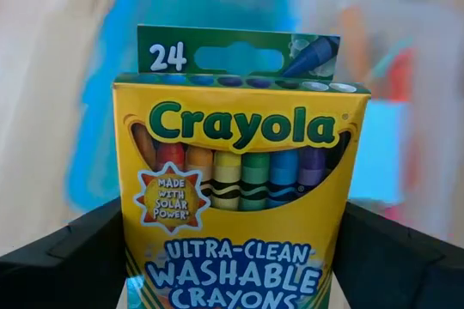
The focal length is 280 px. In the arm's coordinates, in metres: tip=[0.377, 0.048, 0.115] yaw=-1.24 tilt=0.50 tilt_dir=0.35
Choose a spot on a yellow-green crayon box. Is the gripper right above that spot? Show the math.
Yellow-green crayon box: pixel (236, 172)
Spot straight below the gripper: (234, 205)
Gap right in the image ≈ -0.002 m
Gap up in the image ≈ 0.009 m
Image right, in the arm's axes = (cos(yaw), sin(yaw)) = (cos(-1.24), sin(-1.24)) = (0.325, -0.946)
Image up, in the arm's axes = (-sin(yaw), cos(yaw)) = (0.946, 0.325)
Move = gap right × image right + gap up × image up = -0.002 × (0.325, -0.946) + 0.009 × (0.946, 0.325) = (0.008, 0.005) m
Goal = tip + move = (0.377, 0.048) + (0.008, 0.005) = (0.385, 0.053) m
Length of the move = √(0.008² + 0.005²) = 0.009 m
Lined up (within 0.02 m)? 0.009 < 0.02, so yes
